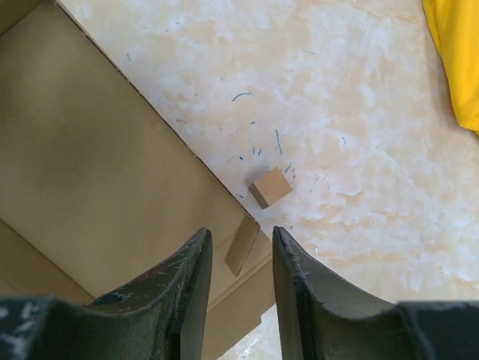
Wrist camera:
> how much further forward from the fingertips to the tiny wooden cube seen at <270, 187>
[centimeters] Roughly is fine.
about 10 centimeters
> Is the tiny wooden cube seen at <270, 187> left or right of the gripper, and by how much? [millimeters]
right by 20 millimeters
